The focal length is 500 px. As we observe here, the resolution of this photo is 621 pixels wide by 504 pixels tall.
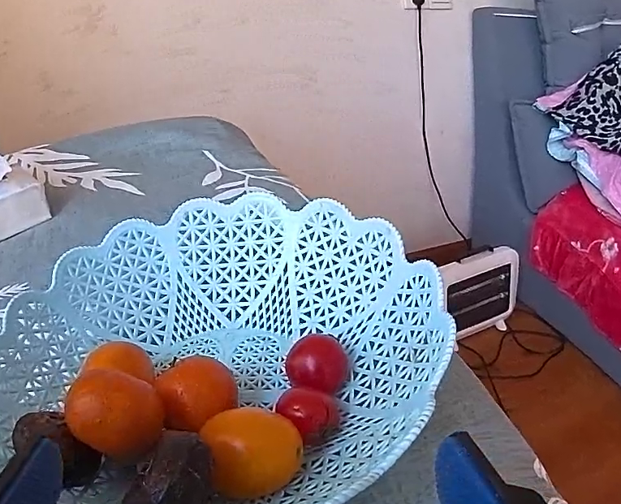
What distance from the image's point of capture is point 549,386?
3.879ft

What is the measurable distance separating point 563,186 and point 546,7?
0.525 meters

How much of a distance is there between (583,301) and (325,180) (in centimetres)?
80.4

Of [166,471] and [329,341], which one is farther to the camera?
[329,341]

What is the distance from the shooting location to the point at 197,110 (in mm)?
1238

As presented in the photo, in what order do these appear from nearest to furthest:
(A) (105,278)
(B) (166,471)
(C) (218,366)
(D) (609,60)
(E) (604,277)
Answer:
1. (B) (166,471)
2. (C) (218,366)
3. (A) (105,278)
4. (E) (604,277)
5. (D) (609,60)

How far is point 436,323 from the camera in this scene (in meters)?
0.197

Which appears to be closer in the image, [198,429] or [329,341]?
[198,429]

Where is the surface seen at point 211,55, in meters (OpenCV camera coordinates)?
(-0.238, -0.506, 1.190)

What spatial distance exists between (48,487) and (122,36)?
1.225m

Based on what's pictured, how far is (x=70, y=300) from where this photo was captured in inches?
10.04

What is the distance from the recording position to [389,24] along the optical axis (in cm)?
131.8

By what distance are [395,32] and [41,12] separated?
37.29 inches

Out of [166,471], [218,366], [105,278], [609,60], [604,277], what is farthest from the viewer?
[609,60]

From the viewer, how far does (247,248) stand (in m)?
0.291

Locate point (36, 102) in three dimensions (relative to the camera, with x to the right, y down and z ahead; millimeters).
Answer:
(-660, -389, 1067)

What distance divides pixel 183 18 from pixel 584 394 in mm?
1397

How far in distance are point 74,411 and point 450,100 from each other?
1.522 meters

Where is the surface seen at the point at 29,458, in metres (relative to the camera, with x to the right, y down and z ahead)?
(-0.056, 0.041, 0.083)

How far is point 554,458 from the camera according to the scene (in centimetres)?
98.8

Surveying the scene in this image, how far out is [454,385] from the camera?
23.6cm

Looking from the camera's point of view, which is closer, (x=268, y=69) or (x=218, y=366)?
(x=218, y=366)

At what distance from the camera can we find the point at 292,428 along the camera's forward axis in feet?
0.594
